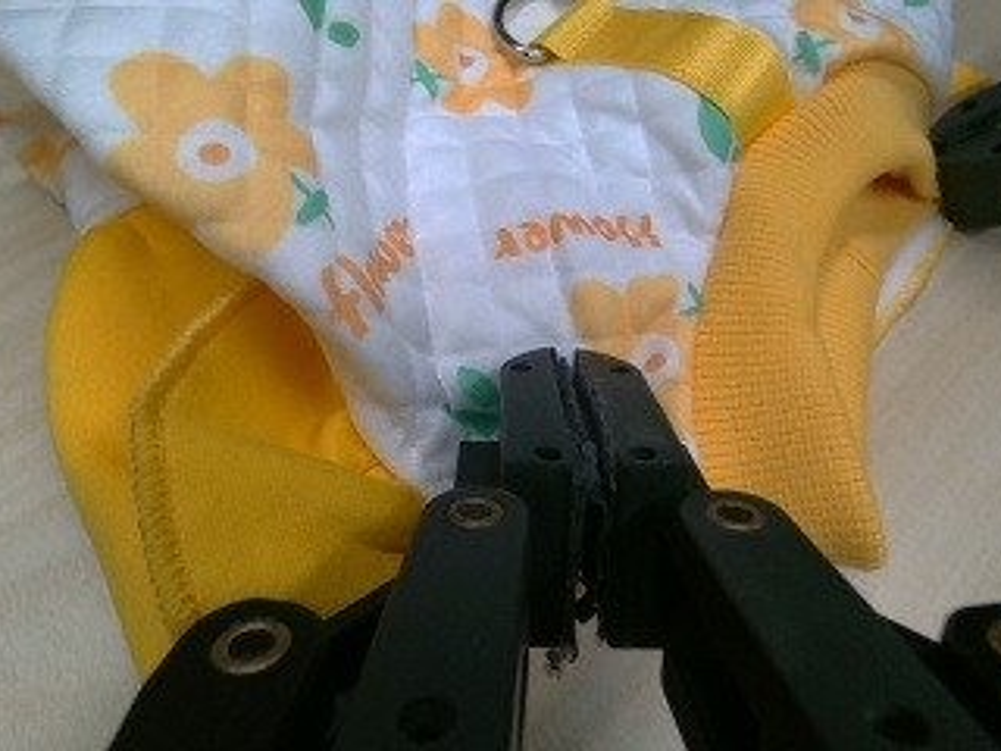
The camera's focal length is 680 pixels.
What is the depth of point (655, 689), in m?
0.107
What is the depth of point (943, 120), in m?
0.169
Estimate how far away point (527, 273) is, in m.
0.104
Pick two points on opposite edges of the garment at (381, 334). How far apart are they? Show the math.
Real span ≈ 14.8 cm
Edges: (51, 334), (877, 334)
Span in pixels = 877 - 51 = 826 px
